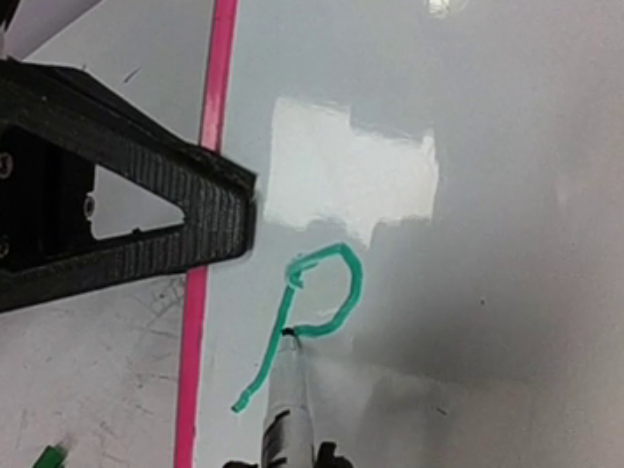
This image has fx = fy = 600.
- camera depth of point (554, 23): 0.107m
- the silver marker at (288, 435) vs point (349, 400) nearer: the silver marker at (288, 435)
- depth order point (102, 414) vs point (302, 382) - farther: point (102, 414)
